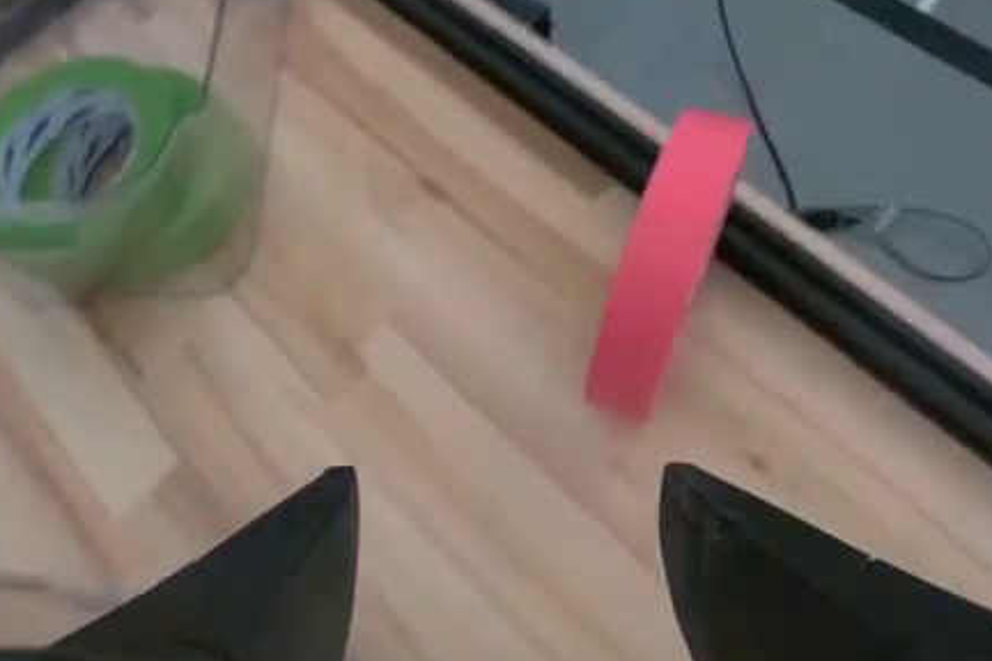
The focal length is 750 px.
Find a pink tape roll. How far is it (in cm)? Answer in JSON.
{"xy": [699, 161], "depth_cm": 24.1}
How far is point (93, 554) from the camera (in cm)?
35.0
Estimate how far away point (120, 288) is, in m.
0.389
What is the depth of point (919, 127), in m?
1.286
